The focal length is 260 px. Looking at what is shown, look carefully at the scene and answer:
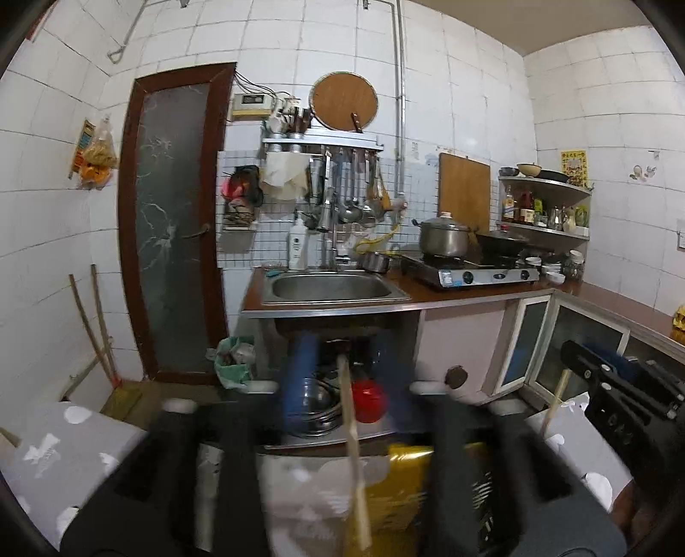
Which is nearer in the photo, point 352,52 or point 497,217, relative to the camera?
point 352,52

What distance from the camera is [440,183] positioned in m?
1.41

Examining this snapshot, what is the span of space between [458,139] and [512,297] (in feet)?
3.37

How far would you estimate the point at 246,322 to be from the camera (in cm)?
135.2

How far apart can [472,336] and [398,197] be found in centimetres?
79.2

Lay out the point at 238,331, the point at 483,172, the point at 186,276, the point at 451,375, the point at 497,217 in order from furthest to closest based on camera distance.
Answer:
1. the point at 497,217
2. the point at 483,172
3. the point at 238,331
4. the point at 186,276
5. the point at 451,375

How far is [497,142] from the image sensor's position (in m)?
1.48

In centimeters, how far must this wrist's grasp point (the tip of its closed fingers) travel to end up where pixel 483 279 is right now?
108.5

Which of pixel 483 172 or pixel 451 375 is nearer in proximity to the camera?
pixel 451 375

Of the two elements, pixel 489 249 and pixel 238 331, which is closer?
pixel 489 249

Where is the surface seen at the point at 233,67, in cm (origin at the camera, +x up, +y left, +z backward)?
(109.8, 57.9, -100.2)

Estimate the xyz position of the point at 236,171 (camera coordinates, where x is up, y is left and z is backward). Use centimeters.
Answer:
(48.4, 50.0, -111.8)

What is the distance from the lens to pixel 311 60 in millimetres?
1092

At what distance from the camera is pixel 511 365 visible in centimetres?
116.9

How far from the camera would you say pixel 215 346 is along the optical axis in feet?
4.40

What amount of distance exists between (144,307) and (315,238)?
1080 mm

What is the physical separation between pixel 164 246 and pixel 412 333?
1285mm

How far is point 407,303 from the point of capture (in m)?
0.89

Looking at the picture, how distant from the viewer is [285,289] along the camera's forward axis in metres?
0.99

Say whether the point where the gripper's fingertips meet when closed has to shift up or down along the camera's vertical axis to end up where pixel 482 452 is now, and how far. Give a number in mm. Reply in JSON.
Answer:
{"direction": "down", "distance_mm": 19}

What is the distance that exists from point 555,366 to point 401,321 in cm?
106.3

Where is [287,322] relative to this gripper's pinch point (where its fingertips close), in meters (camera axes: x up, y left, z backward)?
(-0.137, 0.193, -0.769)

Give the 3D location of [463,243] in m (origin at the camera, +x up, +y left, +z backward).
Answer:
(0.136, -0.546, -1.098)

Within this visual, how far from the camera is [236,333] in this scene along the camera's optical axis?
1.35 m

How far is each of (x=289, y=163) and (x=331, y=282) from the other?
0.55 m

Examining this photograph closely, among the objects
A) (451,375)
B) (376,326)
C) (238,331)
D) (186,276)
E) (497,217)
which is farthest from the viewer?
(497,217)

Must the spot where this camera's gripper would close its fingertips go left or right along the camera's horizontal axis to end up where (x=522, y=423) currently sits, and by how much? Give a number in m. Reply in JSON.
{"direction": "right", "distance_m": 0.056}
